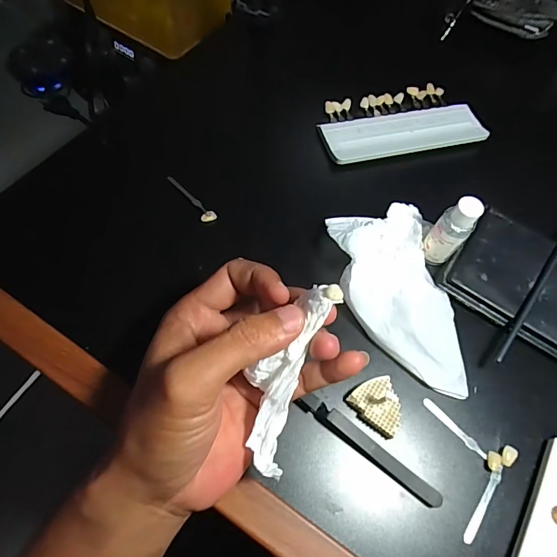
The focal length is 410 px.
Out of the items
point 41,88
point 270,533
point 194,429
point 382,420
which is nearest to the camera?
point 194,429

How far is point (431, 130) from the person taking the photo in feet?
1.222

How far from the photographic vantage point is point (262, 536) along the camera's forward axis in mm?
221

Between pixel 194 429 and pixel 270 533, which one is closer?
pixel 194 429

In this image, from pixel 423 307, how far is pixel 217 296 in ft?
0.496

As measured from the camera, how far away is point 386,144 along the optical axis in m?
0.361

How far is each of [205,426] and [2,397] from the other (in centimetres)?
118.2

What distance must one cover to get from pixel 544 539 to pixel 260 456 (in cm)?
16.4

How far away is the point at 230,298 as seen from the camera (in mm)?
228

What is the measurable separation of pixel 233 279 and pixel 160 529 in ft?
0.421

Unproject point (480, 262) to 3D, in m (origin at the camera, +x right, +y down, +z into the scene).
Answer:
(0.149, -0.012, 0.303)

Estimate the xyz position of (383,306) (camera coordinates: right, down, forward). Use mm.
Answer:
(71, 19, 278)

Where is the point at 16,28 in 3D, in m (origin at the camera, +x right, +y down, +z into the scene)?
(-0.446, -0.426, 0.696)

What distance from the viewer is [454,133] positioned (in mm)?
371

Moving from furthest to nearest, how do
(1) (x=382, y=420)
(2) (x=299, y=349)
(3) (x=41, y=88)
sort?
(3) (x=41, y=88) → (1) (x=382, y=420) → (2) (x=299, y=349)

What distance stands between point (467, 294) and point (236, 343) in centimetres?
19.5

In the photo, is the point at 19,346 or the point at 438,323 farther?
the point at 438,323

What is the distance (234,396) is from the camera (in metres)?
0.224

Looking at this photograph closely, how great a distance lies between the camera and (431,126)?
0.374 meters

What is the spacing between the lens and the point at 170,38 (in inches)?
20.36

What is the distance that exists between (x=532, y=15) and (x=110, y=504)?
0.547 meters

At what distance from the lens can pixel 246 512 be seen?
22.5 cm
